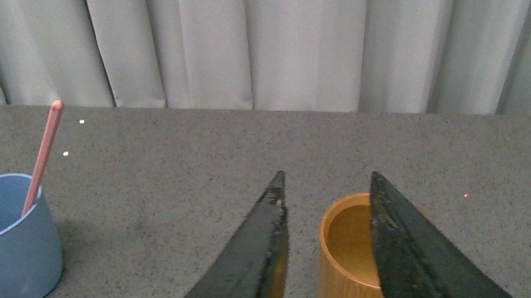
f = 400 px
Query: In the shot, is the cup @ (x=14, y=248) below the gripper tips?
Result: yes
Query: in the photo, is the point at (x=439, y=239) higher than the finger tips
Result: no
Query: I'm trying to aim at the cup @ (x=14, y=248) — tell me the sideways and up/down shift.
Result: left by 227mm and down by 195mm
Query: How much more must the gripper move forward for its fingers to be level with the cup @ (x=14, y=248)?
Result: 132mm
